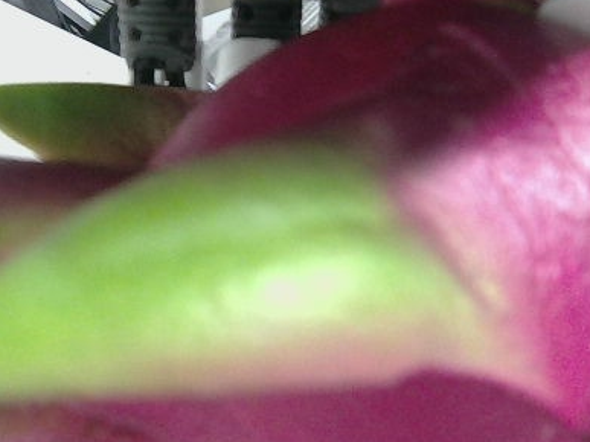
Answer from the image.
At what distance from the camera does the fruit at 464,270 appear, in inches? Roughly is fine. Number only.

3

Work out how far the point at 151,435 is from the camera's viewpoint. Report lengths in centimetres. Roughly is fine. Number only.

9

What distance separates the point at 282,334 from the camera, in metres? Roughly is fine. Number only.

0.07

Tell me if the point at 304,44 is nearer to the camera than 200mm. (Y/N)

Y.

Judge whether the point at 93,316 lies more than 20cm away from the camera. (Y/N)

N.

